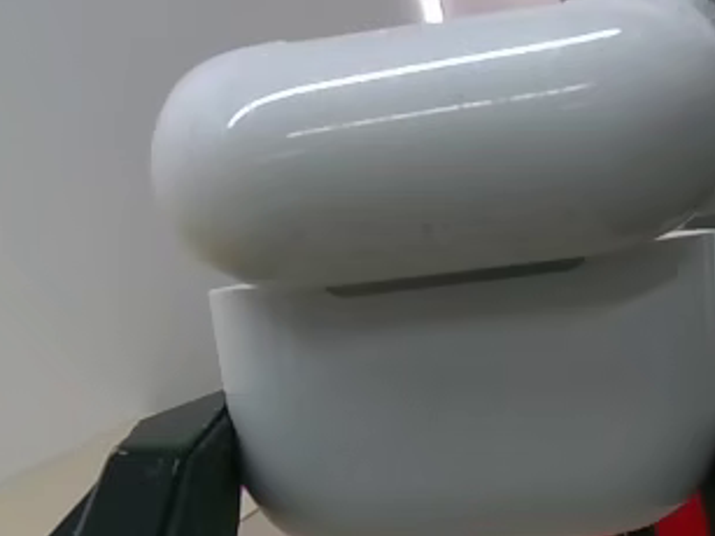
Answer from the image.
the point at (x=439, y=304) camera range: 3.3 inches
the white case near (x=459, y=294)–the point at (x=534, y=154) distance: 0.7 inches
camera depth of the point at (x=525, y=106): 2.9 inches
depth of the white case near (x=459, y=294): 3.3 inches
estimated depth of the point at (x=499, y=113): 2.9 inches
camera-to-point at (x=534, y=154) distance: 2.9 inches
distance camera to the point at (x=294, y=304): 3.4 inches
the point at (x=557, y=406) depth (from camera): 3.3 inches
